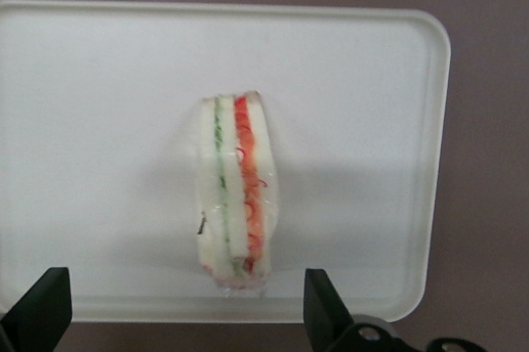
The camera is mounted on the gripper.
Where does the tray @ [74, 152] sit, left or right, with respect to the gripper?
Left.
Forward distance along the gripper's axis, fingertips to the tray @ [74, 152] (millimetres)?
~173 mm.
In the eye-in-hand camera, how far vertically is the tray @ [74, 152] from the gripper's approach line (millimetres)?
Up by 20 mm.
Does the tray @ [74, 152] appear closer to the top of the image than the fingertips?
Yes.
